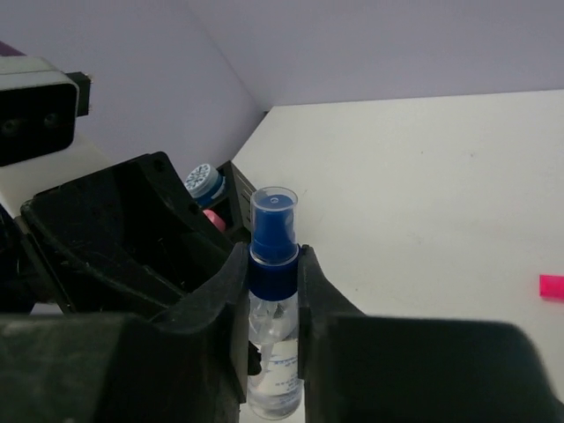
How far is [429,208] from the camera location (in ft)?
1.703

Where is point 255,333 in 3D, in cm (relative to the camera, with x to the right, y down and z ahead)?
(-1.5, 5.2, 14.4)

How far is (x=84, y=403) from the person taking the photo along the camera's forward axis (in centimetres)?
3.6

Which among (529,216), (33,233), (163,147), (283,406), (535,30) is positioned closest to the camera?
(33,233)

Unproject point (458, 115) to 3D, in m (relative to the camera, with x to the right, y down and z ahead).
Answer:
(0.295, -0.163, 0.600)

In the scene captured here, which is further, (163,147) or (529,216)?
(163,147)

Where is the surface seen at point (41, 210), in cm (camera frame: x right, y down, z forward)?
(-10.7, 0.1, 14.8)

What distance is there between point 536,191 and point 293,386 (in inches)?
17.52

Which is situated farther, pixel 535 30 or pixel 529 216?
pixel 535 30

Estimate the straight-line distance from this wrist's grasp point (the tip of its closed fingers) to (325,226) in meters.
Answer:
0.458

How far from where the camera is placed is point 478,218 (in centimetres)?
46.9

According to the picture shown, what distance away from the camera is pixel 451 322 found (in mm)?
34

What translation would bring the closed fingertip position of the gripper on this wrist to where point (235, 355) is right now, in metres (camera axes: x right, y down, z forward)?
(-0.011, 0.026, -0.043)

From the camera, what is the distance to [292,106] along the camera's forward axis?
918mm

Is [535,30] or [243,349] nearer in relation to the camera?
[243,349]

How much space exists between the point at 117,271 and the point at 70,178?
0.204ft

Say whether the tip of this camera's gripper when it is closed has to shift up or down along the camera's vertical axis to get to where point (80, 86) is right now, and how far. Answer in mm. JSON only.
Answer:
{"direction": "up", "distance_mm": 79}

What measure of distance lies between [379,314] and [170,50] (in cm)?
73.2

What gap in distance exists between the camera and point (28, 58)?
0.533ft

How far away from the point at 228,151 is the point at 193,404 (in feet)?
3.039

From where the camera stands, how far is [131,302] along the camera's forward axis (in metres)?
0.152

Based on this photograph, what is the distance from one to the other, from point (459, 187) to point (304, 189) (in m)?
0.286

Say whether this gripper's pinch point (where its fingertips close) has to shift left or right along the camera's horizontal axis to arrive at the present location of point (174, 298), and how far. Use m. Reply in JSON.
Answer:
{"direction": "left", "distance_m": 0.046}

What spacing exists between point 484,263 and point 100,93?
760mm

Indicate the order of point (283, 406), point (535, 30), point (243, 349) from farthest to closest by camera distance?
point (535, 30)
point (283, 406)
point (243, 349)

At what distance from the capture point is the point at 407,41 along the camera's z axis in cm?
59.2

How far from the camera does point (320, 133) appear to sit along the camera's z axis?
77.9cm
